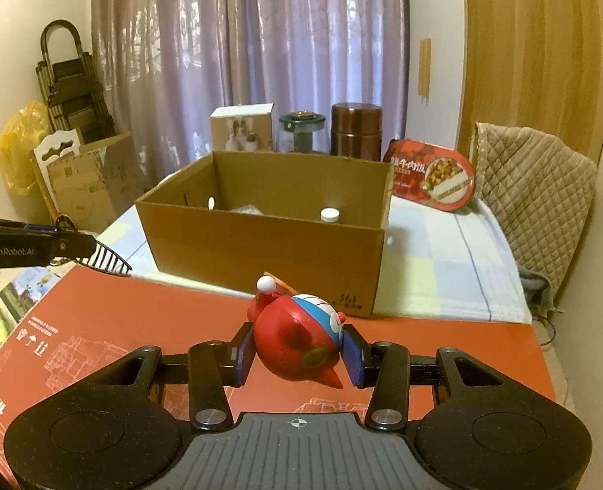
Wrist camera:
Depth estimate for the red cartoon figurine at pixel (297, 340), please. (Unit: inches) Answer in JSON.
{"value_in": 4.4}
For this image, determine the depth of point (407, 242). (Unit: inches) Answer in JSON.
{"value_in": 19.2}
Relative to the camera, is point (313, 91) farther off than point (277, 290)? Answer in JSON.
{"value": true}
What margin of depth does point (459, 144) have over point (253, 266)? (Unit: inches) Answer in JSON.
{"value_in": 10.1}
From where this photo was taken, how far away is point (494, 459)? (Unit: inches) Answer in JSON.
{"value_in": 1.4}
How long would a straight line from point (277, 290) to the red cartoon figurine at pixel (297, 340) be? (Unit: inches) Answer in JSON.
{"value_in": 1.2}
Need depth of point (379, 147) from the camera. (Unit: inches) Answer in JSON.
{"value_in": 23.2}
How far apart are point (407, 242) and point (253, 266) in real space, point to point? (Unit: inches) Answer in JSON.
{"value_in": 10.6}
